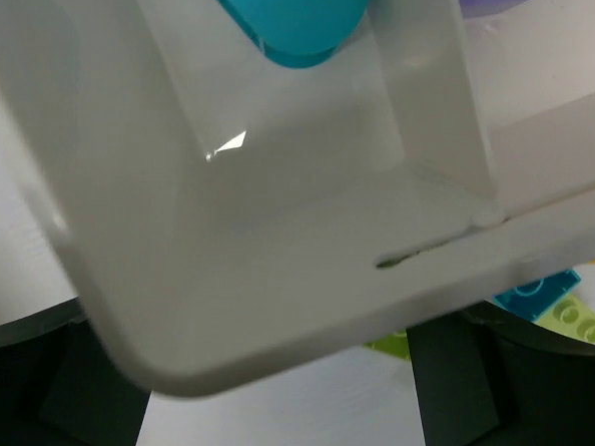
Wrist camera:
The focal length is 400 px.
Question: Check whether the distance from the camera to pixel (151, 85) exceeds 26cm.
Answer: No

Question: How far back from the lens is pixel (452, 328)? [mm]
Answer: That's 92mm.

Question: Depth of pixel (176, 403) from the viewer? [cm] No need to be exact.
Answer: About 18cm from the camera.

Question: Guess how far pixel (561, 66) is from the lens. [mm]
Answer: The depth is 156mm.

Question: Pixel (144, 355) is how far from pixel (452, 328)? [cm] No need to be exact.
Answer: That's roughly 7cm.

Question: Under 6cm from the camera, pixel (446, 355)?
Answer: No

